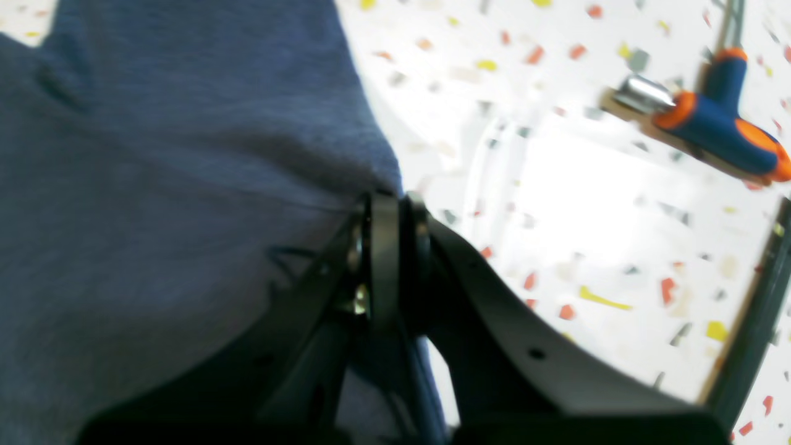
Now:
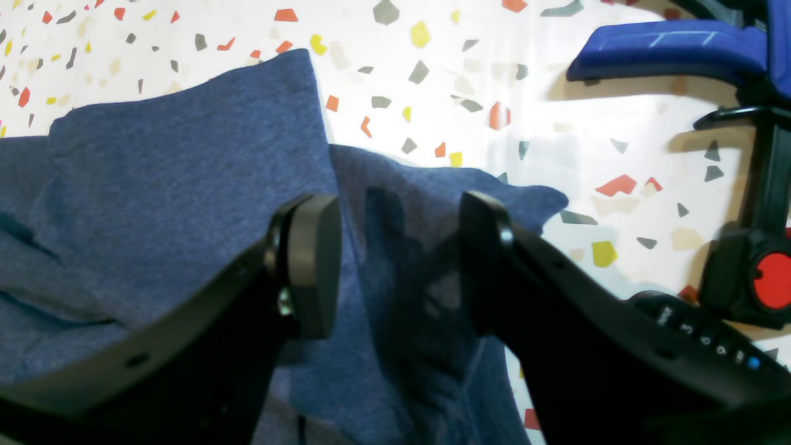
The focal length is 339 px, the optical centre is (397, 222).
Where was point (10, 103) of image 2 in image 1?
out of view
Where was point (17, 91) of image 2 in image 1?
out of view
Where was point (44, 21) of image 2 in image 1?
out of view
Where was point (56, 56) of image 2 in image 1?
out of view
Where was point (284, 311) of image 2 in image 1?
on the gripper
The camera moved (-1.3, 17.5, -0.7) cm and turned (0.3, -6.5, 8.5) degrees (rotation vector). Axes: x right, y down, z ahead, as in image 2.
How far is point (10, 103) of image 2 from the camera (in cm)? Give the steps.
Same point in image 1: out of view, so can't triangulate
Estimated depth ≈ 21.0 cm
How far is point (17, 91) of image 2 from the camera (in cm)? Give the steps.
Same point in image 1: out of view, so can't triangulate
Estimated depth ≈ 21.0 cm
